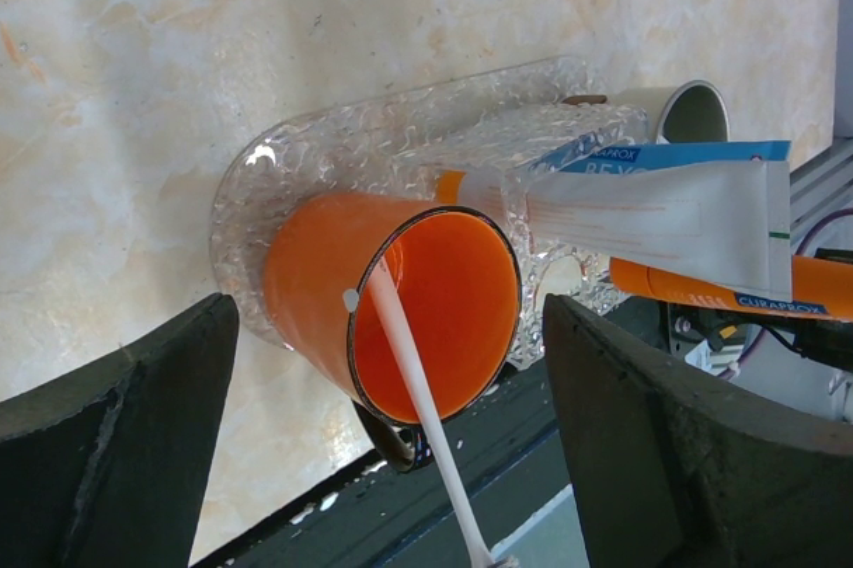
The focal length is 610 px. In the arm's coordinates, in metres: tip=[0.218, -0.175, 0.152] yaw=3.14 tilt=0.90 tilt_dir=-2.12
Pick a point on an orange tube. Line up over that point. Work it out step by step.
Orange tube: at (850, 293)
Where the gripper would land: (210, 237)
Gap right in the image ~ 0.161 m
Gap up in the image ~ -0.009 m
Image right, in the arm's axes = (cos(yaw), sin(yaw)) = (cos(3.14), sin(3.14)) = (-1.000, 0.002)
Image up, in the arm's axes = (-sin(yaw), cos(yaw)) = (-0.002, -1.000)
Move = gap right * image right + gap up * image up = 0.161 * (-1.000, 0.002) + (-0.009) * (-0.002, -1.000) = (-0.161, 0.009) m
Target = tip + move = (0.218, -0.175) + (-0.161, 0.009) = (0.057, -0.166) m
Length of the move = sqrt((-0.161)**2 + 0.009**2) = 0.161 m
Lined up to begin with (within 0.02 m)? 0.161 >= 0.02, so no
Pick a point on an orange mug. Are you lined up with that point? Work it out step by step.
Orange mug: at (441, 244)
Where the gripper would land: (210, 237)
Gap right in the image ~ 0.087 m
Gap up in the image ~ -0.004 m
Image right, in the arm's axes = (cos(yaw), sin(yaw)) = (cos(3.14), sin(3.14)) = (-1.000, 0.002)
Image up, in the arm's axes = (-sin(yaw), cos(yaw)) = (-0.002, -1.000)
Move = gap right * image right + gap up * image up = 0.087 * (-1.000, 0.002) + (-0.004) * (-0.002, -1.000) = (-0.087, 0.004) m
Target = tip + move = (0.218, -0.175) + (-0.087, 0.004) = (0.131, -0.171) m
Length of the move = sqrt((-0.087)**2 + 0.004**2) = 0.087 m
Lined up (within 0.02 m)? 0.087 >= 0.02, so no
